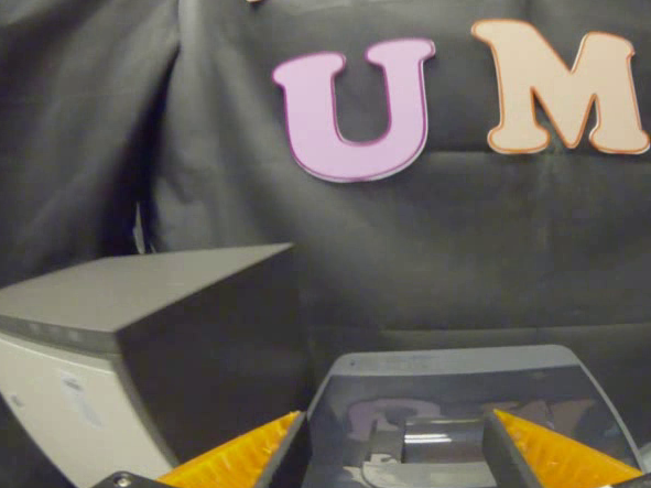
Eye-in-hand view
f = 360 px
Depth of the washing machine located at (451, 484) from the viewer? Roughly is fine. The washing machine located at (451, 484) sits about 0.25m away.
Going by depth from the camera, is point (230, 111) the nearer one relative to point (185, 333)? No.
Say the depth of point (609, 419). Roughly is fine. Maybe 0.26m.
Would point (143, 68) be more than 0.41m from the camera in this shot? Yes.
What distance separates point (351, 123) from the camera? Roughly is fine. Around 0.61m.
